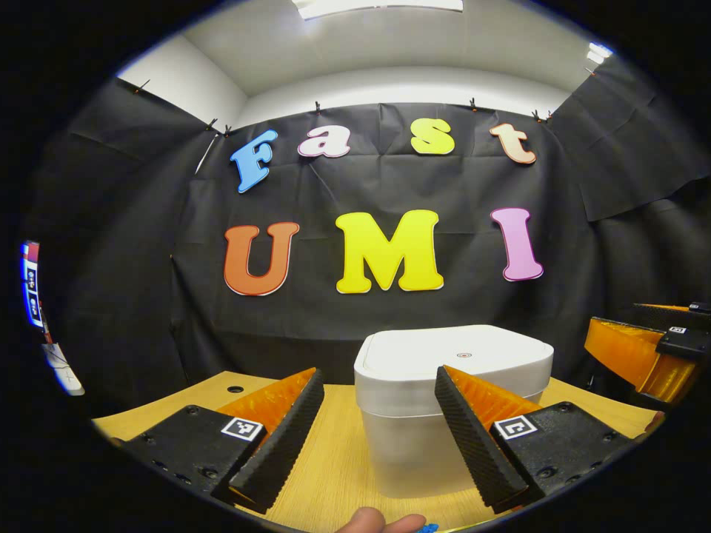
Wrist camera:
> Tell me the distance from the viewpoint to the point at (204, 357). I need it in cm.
71.0
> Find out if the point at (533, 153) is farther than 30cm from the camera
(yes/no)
Yes.
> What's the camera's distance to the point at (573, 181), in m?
0.590
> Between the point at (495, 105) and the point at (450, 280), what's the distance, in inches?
44.8
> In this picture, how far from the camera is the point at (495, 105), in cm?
82.3
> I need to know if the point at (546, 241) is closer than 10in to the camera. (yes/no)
No.
